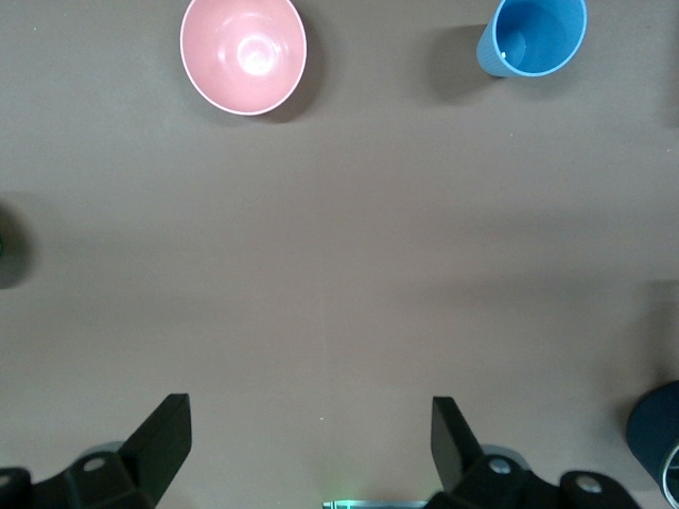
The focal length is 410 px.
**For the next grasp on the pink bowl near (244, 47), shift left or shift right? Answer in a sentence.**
Horizontally, the pink bowl is offset from the gripper to the left.

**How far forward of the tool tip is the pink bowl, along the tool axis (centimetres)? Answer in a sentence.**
To be level with the pink bowl, the gripper must still advance 33.9 cm.

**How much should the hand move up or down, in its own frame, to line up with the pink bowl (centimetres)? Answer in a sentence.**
The up/down move of the end effector in its own frame that lines it up with the pink bowl is 26.3 cm up.

